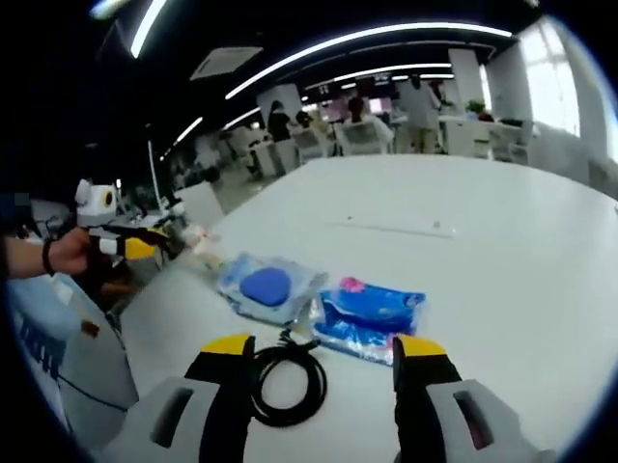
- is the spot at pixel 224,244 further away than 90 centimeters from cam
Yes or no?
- No.
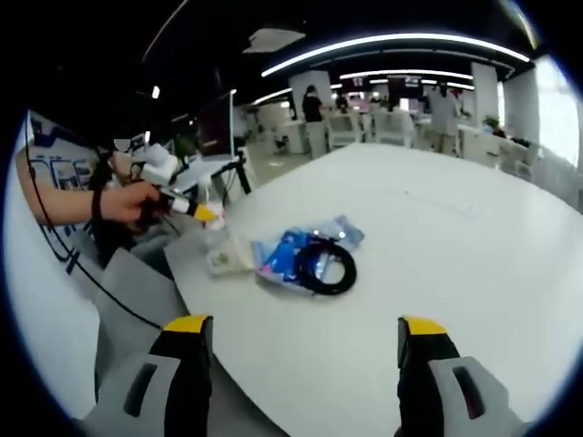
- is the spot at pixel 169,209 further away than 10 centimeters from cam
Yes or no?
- Yes.
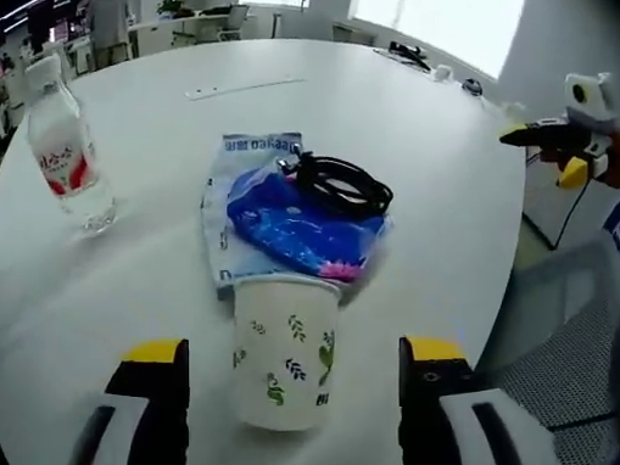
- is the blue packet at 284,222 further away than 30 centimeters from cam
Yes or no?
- No.
